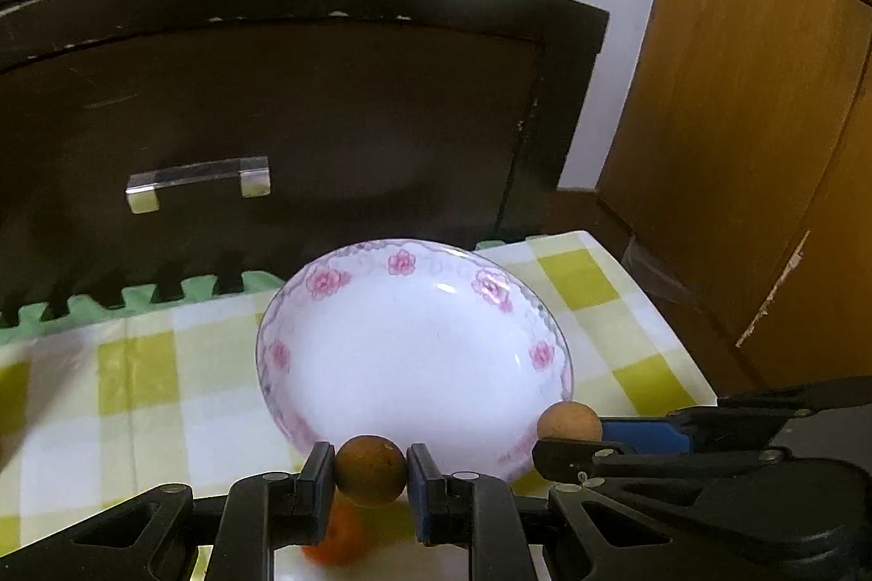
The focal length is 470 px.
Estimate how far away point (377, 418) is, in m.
0.269
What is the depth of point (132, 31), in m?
0.192
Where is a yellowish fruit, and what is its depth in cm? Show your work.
Pixel: (369, 471)
Edges: (370, 435), (370, 506)
Size in the image = 506 − 435 = 71 px
Actual size ≈ 2.3 cm
Depth = focal length × actual size ÷ size in the image = 470 × 2.3 ÷ 71 = 15.2 cm
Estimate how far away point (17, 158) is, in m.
0.219
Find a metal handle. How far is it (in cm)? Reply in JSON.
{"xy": [250, 169], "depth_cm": 27.0}
